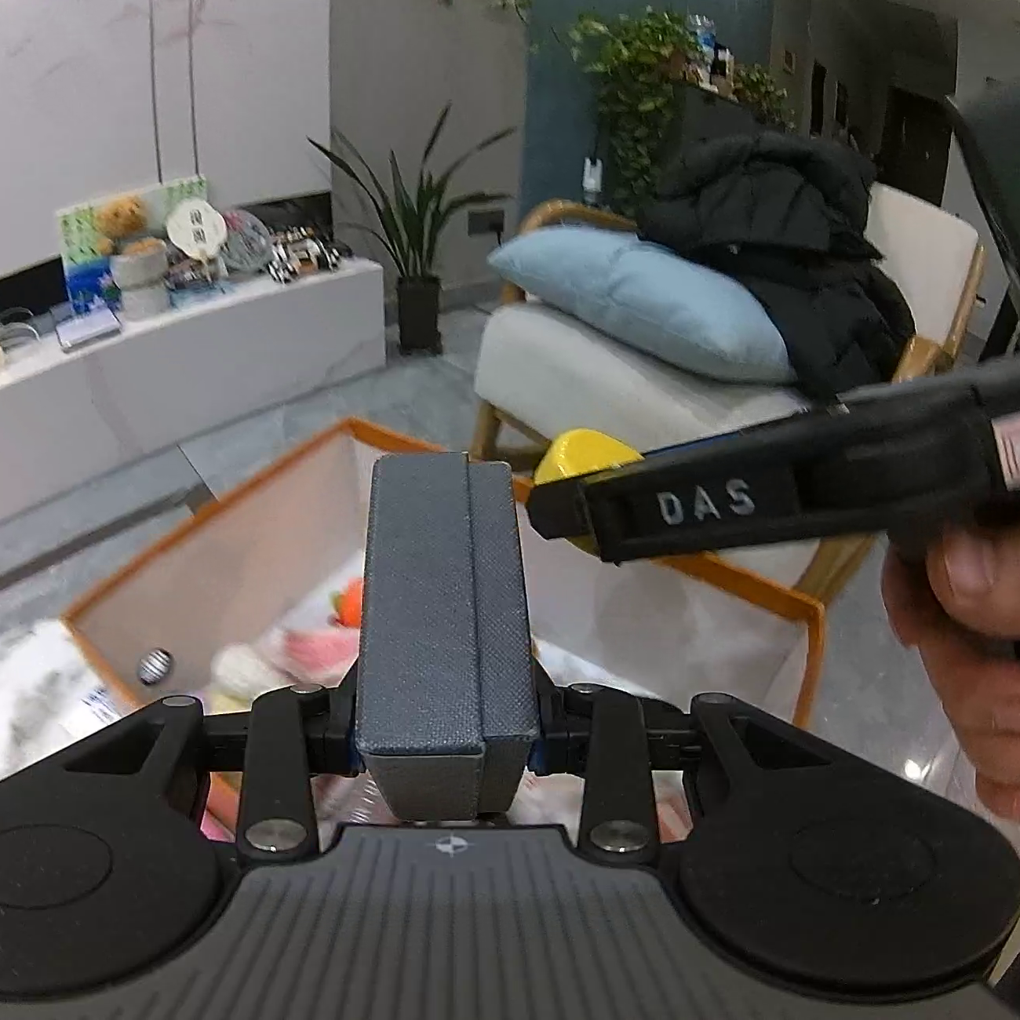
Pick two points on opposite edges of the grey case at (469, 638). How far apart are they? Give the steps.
Actual size ≈ 3.1 cm
Edge pixels: (362, 638), (530, 638)
Size in pixels = 530 − 362 = 168 px
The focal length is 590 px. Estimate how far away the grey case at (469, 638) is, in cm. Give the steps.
Depth = focal length × actual size ÷ size in pixels = 590 × 3.1 ÷ 168 = 10.9 cm
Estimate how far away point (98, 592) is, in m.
0.23
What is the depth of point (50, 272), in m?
1.09
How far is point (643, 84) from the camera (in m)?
1.65
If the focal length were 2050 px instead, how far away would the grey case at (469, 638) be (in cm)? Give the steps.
Depth = focal length × actual size ÷ size in pixels = 2050 × 3.1 ÷ 168 = 37.8 cm
